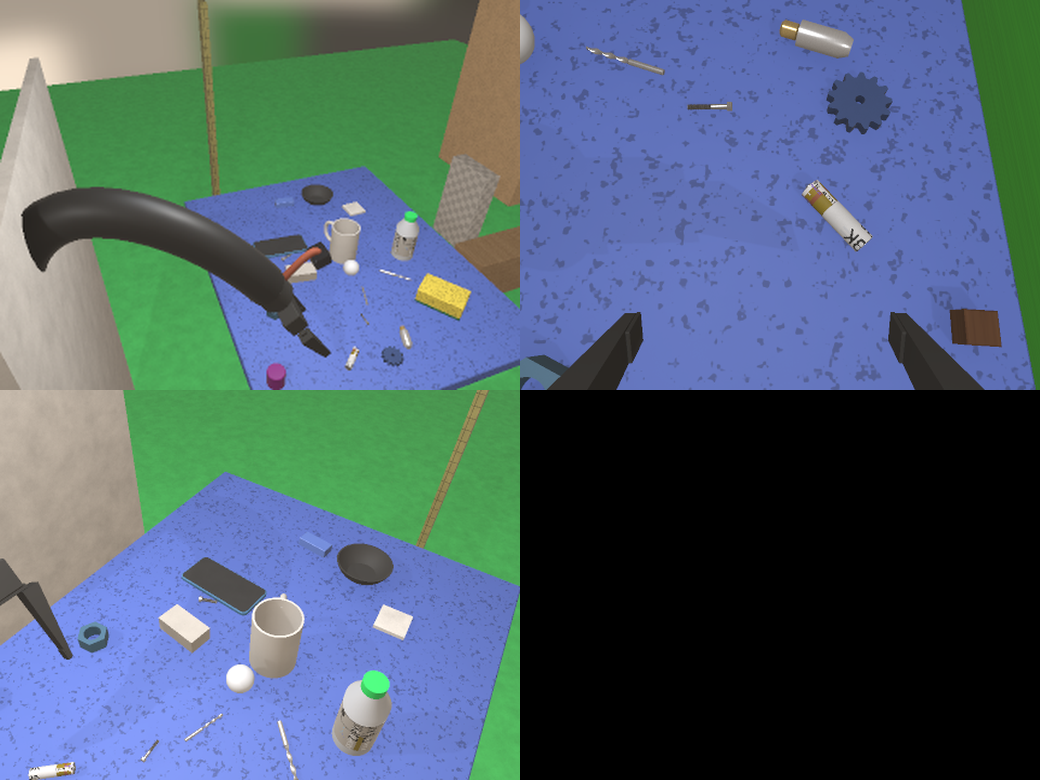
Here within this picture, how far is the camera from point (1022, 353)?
24.7 centimetres

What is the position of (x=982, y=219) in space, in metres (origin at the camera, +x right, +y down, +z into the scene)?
(0.133, 0.016, 0.272)

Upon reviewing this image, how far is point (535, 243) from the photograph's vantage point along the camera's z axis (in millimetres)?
249

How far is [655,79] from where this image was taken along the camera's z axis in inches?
11.41

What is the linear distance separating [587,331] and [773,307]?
11.0cm

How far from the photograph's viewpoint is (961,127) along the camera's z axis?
293 millimetres

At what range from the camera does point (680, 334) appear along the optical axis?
238mm

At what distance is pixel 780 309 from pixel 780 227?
0.166 ft

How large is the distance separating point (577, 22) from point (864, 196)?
0.817 feet

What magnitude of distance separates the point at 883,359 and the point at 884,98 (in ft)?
0.559

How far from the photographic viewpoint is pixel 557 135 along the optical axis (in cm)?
27.2

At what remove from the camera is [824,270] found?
25.5cm

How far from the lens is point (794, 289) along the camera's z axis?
0.250 meters

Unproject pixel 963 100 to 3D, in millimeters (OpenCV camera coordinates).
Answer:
(133, -69, 300)

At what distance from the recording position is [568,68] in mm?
288

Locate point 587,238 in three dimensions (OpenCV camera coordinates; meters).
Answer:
(-0.122, 0.027, 0.252)
